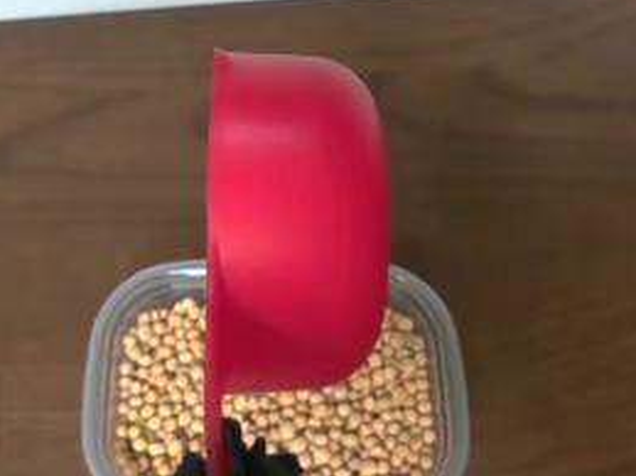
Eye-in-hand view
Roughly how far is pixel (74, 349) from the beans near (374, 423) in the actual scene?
16.5 cm
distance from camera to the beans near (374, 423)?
35.0 cm
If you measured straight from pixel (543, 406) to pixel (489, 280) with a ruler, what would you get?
7.0 cm
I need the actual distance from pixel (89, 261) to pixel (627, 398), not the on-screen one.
28.8 cm
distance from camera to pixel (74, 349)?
40.9 cm
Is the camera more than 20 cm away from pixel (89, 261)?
yes
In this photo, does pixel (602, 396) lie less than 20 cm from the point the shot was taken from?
no
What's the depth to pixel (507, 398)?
41.5 cm
